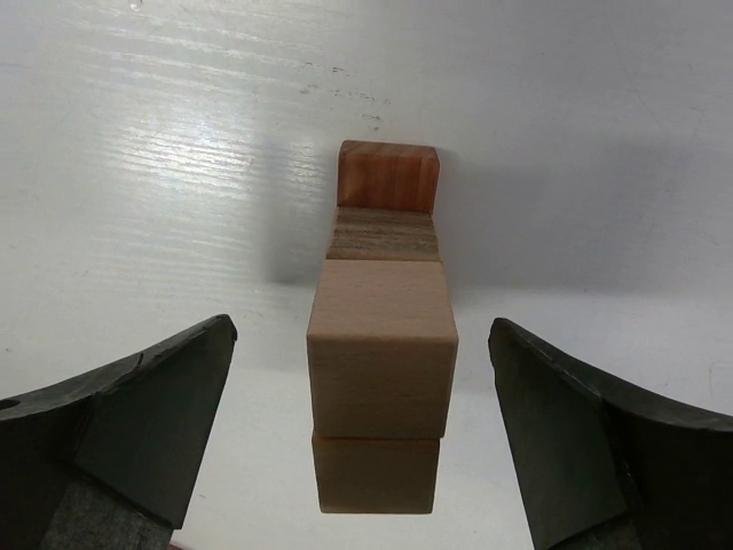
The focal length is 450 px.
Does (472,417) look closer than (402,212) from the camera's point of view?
No

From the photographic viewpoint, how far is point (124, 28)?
0.408ft

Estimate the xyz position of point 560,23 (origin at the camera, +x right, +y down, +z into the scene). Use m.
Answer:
(0.051, -0.068, 0.122)

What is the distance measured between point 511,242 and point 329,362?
94 millimetres

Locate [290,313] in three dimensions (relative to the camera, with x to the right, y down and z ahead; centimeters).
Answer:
(-3.3, 1.6, 17.6)

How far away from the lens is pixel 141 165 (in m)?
0.145

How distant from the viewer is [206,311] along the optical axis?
0.176 meters

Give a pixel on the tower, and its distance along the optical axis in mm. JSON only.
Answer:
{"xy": [380, 345], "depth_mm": 87}

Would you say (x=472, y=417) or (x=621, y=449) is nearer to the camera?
(x=621, y=449)

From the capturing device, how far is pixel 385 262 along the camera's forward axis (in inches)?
4.26

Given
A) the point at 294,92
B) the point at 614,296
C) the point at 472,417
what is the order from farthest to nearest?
the point at 472,417 → the point at 614,296 → the point at 294,92

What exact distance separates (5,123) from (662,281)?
9.01 inches

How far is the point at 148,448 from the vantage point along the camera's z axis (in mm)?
97

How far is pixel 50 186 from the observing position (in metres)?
0.150

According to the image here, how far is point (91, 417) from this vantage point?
7.8 centimetres

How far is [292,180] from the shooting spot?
14.7 centimetres

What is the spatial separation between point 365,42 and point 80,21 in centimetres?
7.9

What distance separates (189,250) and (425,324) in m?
0.108
